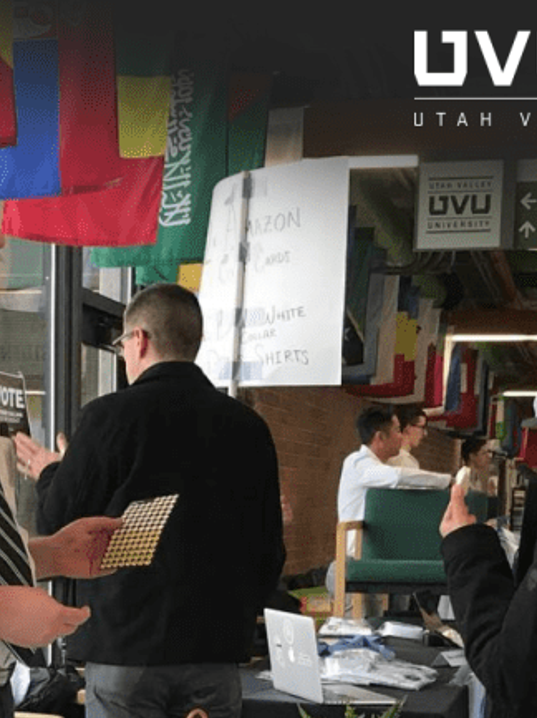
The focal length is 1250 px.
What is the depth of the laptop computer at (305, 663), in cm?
354.5
